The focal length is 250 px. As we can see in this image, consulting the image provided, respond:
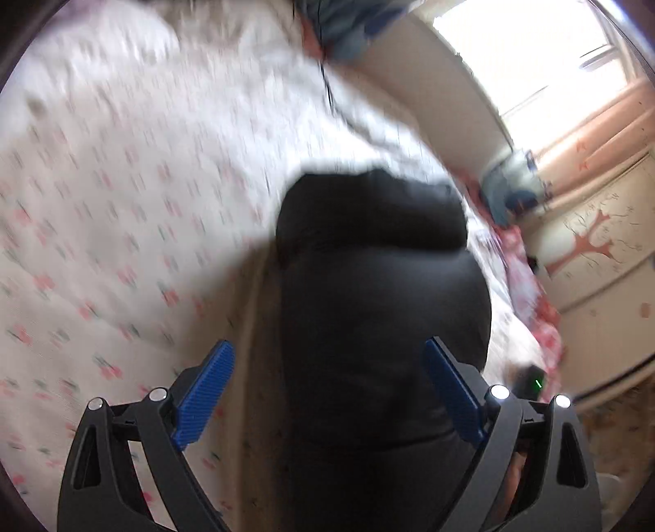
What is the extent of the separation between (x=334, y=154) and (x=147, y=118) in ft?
1.124

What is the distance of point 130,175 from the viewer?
0.170m

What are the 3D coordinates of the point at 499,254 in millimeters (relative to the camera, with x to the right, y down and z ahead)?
(732, -86, 905)

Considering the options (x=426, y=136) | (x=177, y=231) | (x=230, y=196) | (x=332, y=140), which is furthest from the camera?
(x=426, y=136)

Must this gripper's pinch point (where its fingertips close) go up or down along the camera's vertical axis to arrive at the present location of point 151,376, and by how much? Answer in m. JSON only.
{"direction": "down", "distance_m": 0.040}

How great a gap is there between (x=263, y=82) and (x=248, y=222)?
371 millimetres

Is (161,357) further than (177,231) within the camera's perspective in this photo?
No

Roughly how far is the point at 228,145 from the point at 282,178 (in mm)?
87

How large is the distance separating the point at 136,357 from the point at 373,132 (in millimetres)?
680

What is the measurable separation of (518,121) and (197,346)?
1.558 m

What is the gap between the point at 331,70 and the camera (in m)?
0.595

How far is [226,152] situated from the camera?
26.6cm

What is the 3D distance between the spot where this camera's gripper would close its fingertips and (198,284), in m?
0.131

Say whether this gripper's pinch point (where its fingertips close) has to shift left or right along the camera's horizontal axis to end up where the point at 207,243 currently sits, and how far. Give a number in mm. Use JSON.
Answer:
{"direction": "left", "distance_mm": 112}

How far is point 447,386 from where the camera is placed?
3.34 inches

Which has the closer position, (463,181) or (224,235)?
(224,235)

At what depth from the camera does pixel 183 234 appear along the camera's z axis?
0.655ft

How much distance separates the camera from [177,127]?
0.736ft

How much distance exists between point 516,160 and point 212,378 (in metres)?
1.474

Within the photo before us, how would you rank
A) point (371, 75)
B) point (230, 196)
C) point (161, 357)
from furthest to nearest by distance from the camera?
point (371, 75), point (230, 196), point (161, 357)

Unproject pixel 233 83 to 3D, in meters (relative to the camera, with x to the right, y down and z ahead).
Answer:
(-0.174, -0.350, 0.339)

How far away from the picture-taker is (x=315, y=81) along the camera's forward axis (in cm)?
50.7

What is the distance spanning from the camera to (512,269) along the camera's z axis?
89.0cm

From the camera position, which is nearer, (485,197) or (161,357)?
(161,357)

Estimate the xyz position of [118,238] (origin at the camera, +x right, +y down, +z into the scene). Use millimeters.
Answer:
(-174, -30, 153)

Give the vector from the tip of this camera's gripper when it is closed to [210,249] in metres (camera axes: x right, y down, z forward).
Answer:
(-0.109, -0.058, 0.085)

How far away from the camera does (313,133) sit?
43.5 cm
